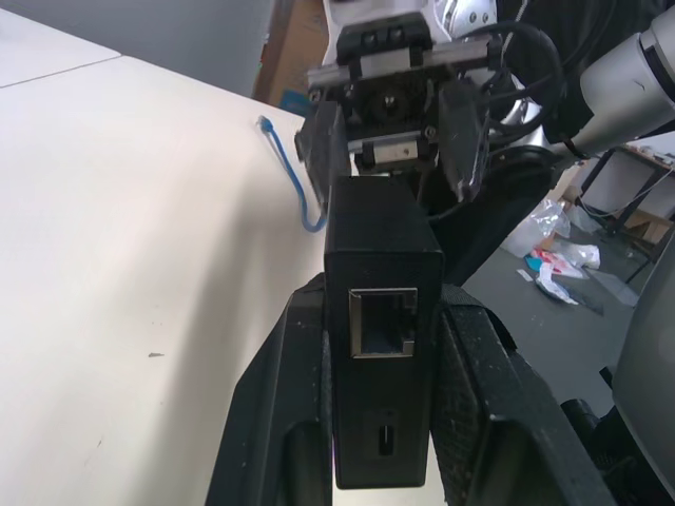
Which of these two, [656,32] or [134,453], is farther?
[656,32]

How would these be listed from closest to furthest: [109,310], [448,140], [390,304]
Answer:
[390,304]
[448,140]
[109,310]

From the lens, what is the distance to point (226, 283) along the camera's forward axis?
26.0 centimetres

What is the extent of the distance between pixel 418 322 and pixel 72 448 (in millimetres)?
149

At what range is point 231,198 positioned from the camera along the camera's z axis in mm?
351

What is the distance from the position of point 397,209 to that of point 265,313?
0.18 metres

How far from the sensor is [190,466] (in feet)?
0.53

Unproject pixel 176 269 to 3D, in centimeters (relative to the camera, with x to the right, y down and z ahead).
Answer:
(-9.7, 0.9, 25.2)

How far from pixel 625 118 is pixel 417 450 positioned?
0.983ft

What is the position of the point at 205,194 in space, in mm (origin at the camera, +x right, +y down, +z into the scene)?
(-107, -49, 338)

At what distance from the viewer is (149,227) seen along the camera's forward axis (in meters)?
0.28

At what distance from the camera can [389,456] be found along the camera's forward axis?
3.28 inches

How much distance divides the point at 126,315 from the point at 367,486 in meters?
0.17

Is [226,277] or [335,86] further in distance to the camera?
[226,277]

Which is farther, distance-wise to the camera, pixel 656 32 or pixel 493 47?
pixel 656 32

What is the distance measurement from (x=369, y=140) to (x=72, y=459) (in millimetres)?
173

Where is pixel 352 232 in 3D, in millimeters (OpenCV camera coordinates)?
(3, -4, 78)

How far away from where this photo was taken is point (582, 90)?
290mm

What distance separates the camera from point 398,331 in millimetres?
73

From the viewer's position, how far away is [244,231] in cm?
31.6

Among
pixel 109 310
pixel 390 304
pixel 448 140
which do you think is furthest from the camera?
pixel 109 310

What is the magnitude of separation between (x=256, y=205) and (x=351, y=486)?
295 mm

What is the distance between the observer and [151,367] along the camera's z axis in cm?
19.1
